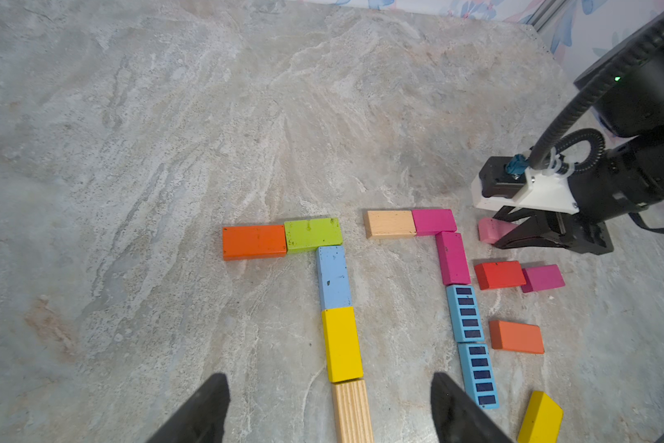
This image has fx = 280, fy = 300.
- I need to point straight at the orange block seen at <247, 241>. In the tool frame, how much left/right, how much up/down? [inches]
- Left 3 in, then down 2 in
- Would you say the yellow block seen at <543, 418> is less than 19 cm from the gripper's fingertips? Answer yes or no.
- No
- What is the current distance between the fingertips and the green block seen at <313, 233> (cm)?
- 20 cm
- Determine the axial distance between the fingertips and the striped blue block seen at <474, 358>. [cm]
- 14 cm
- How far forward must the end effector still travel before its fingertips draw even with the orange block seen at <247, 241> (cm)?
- 18 cm
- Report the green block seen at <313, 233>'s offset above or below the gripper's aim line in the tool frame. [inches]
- Down 2 in
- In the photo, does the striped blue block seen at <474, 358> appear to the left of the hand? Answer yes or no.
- No
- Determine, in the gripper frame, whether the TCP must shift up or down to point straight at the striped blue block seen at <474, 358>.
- Down
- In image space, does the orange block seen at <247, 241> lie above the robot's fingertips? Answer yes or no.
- Yes
